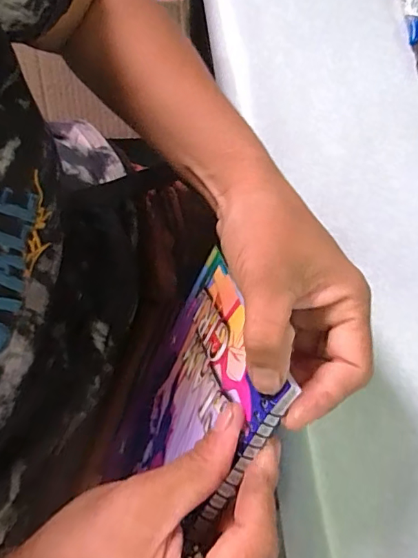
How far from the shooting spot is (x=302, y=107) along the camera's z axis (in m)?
0.342

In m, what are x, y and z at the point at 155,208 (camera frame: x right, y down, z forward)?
(-0.051, -0.079, 0.465)

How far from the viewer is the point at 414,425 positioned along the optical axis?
12.56 inches

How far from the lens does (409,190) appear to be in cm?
33.5

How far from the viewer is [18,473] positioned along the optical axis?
0.388 m

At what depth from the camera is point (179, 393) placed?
1.017 ft

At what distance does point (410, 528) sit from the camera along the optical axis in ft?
1.016

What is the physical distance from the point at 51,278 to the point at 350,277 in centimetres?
18.6

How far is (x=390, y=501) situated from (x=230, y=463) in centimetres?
14.0

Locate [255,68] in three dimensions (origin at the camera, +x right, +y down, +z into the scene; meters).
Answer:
(0.038, -0.174, 0.349)

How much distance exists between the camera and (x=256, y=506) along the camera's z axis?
207mm

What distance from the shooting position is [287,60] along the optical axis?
348mm

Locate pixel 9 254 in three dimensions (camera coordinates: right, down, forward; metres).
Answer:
(-0.108, -0.020, 0.267)

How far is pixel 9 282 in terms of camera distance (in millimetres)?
269

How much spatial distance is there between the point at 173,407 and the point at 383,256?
6.76 inches

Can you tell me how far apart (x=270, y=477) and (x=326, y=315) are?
7.2 centimetres
